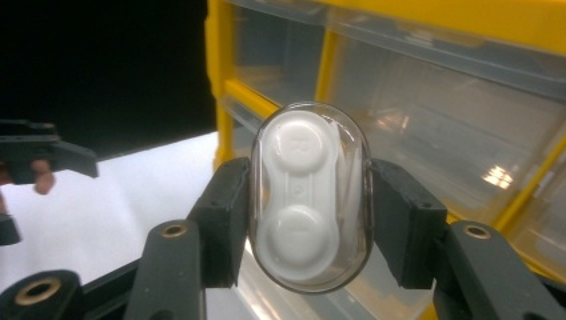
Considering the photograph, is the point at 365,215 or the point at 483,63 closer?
the point at 365,215

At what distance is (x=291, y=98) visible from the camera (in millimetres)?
223

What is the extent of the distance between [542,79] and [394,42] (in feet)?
0.195

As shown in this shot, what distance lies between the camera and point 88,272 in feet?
1.083

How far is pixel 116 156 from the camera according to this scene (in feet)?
1.690

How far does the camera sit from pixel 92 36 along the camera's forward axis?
1.424 feet

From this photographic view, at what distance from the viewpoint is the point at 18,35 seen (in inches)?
15.56

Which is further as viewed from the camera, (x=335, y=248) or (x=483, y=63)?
(x=483, y=63)

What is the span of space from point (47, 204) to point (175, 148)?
21.2 cm

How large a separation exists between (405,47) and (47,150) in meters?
0.285

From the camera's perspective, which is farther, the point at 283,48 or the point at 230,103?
the point at 230,103

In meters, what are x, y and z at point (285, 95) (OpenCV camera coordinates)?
(0.002, -0.051, 0.228)

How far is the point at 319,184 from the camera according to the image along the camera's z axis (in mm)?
77

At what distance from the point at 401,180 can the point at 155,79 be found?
1.723ft

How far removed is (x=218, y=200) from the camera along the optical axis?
7.0cm

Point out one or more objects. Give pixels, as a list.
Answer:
- shiny transparent oval case (310, 200)

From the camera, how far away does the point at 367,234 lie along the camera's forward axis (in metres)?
0.079

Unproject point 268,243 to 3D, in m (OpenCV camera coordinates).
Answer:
(-0.004, 0.022, 0.076)
